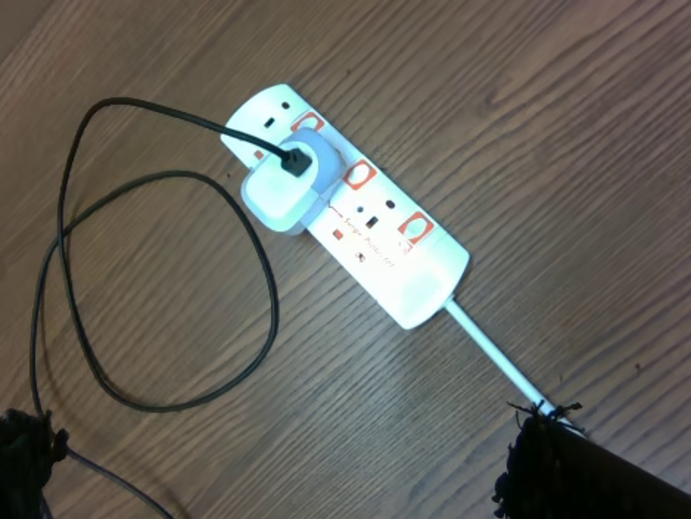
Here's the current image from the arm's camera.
**Question:** Project the fingertip-to-white power strip near (380,235) vector onto the approach axis: how long is it in centimeters? Leave out the unit.
**Answer:** 22.7

**Question:** You're trying to reach the white power strip near (380,235). Move left or right?
**Answer:** right

